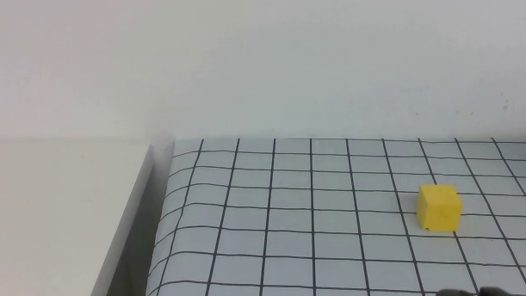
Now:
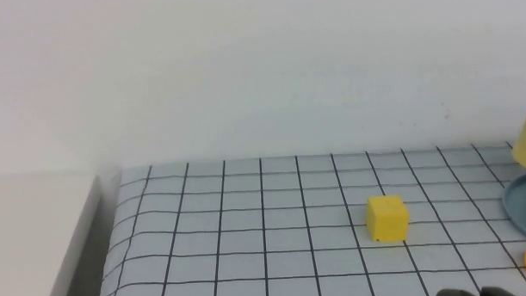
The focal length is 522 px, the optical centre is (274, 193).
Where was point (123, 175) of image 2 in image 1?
[176, 146]
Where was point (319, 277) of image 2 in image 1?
[366, 261]
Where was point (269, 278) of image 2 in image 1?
[316, 258]
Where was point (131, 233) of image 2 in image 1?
[183, 203]
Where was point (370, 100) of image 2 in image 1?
[428, 86]
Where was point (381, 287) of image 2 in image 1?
[429, 276]
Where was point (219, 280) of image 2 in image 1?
[267, 255]
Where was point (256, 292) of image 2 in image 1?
[302, 271]
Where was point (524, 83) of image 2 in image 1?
out of view
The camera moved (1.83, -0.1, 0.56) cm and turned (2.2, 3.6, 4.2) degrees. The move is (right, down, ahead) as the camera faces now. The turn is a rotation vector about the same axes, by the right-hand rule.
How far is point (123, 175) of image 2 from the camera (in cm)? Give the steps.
Match in image 1: (176, 146)
Lens distortion: small
With the camera's turn undone = (176, 146) rotated by (-2.2, -3.6, -4.2) degrees = (139, 174)
Parallax in x = 139 - 123 = 16 px
Pixels from centre = 139 - 274 = -135 px
Depth = (focal length × move right - pixels from centre × move ahead) / parallax = (522 × 1.83 - (-135) × 0.56) / 16 = (955.26 - (-75.6)) / 16 = 1030.86 / 16 = 64.4 cm
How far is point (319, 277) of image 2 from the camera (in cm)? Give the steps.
Match in image 1: (366, 261)
Lens distortion: small
With the camera's turn undone = (366, 261) rotated by (-2.2, -3.6, -4.2) degrees = (338, 275)
Parallax in x = 338 - 319 = 19 px
Pixels from centre = 338 - 274 = 64 px
Depth = (focal length × move right - pixels from centre × move ahead) / parallax = (522 × 1.83 - 64 × 0.56) / 19 = (955.26 - 35.84) / 19 = 919.42 / 19 = 48.4 cm
